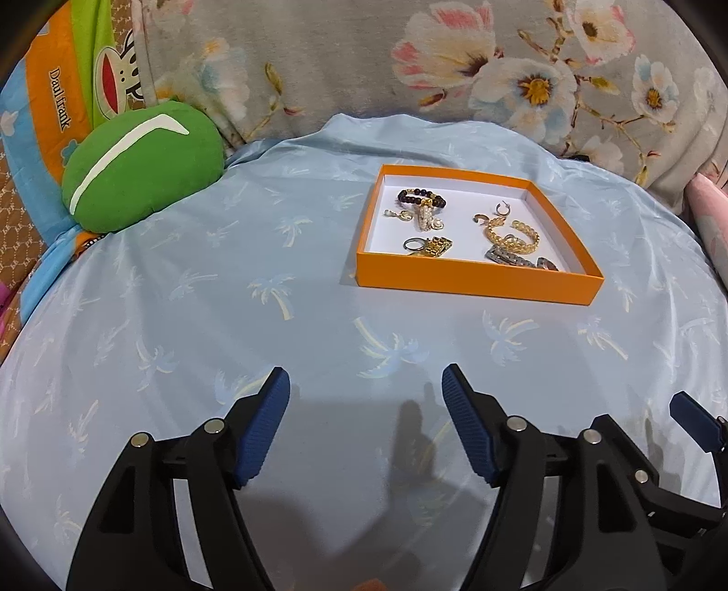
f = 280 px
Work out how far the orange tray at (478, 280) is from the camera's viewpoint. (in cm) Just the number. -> 18.9
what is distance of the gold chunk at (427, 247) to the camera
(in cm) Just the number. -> 23.8
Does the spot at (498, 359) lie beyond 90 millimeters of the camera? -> Yes.
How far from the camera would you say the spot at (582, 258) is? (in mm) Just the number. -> 199
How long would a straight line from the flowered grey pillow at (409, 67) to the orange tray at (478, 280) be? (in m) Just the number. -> 0.406
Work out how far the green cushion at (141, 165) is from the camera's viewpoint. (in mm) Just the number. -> 328
